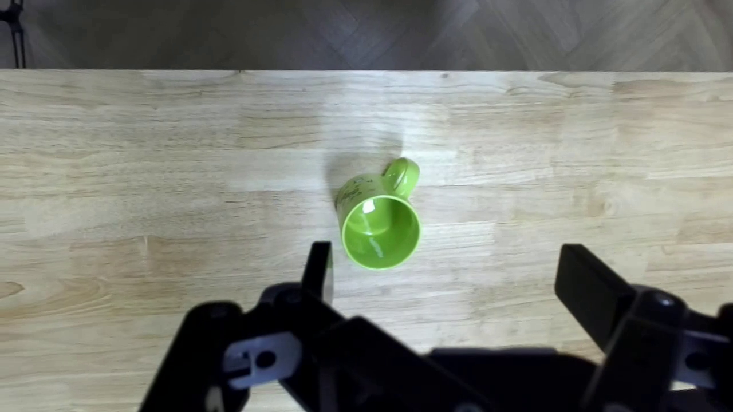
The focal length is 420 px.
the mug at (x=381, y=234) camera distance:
52.9 centimetres
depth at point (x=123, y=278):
51.9 centimetres
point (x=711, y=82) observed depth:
53.5 centimetres
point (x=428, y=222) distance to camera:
54.7 centimetres
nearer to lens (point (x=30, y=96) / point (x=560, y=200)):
point (x=30, y=96)
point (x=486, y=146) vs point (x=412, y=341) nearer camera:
point (x=486, y=146)
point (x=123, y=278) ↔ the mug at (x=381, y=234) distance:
32.3 centimetres
